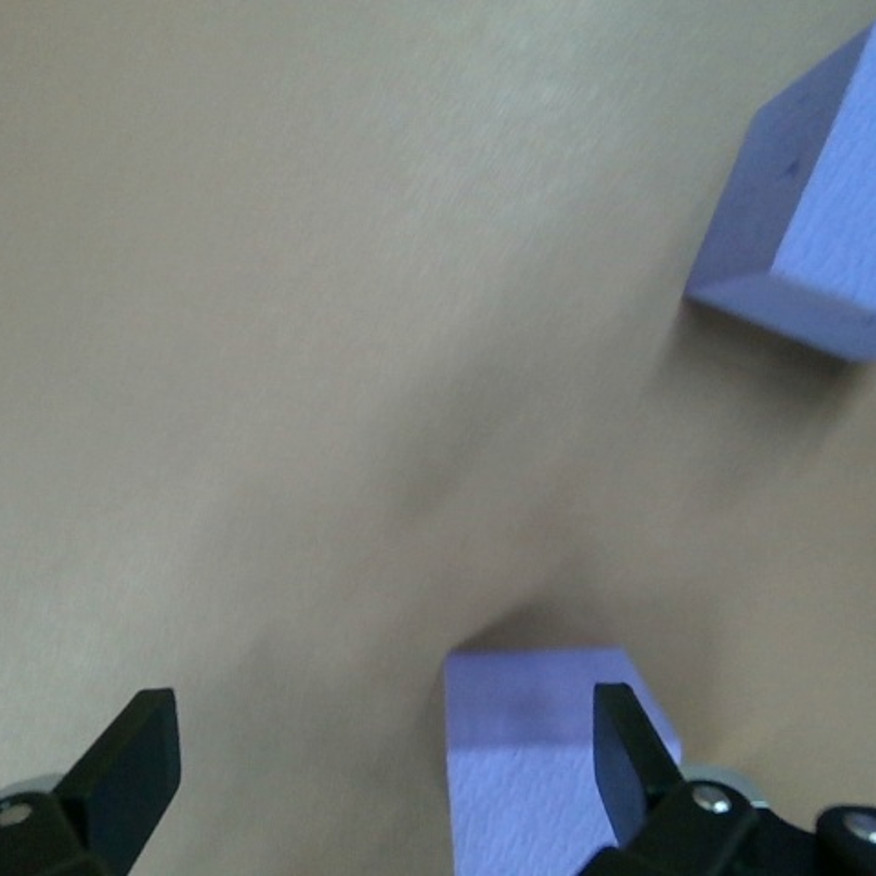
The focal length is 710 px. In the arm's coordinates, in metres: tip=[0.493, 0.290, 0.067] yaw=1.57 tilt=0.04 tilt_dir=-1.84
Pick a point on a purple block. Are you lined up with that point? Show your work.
Purple block: pixel (860, 236)
Spot straight below the gripper: (407, 596)
Offset right in the image ≈ 0.112 m
Offset up in the image ≈ 0.106 m
Image right, in the arm's axes = (cos(yaw), sin(yaw)) = (cos(1.57), sin(1.57)) = (0.001, 1.000)
Image up, in the arm's axes = (-sin(yaw), cos(yaw)) = (-1.000, 0.001)
Move = offset right × image right + offset up × image up = 0.112 × (0.001, 1.000) + 0.106 × (-1.000, 0.001) = (-0.106, 0.112) m
Goal = tip + move = (0.493, 0.290) + (-0.106, 0.112) = (0.387, 0.402) m
Length of the move = √((-0.106)² + 0.112²) = 0.154 m
Lined up (within 0.02 m)? 0.154 ≥ 0.02, so no
